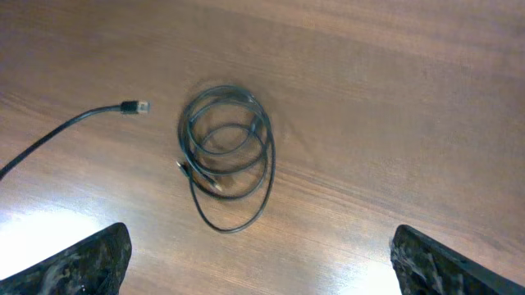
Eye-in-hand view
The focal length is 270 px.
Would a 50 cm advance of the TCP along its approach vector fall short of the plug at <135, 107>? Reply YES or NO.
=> NO
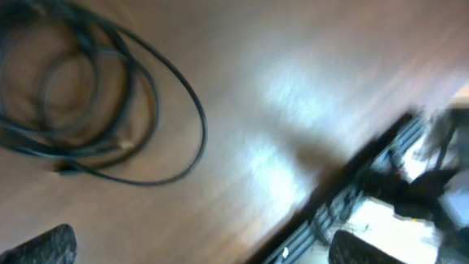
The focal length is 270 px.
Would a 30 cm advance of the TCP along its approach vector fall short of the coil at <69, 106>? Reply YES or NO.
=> NO
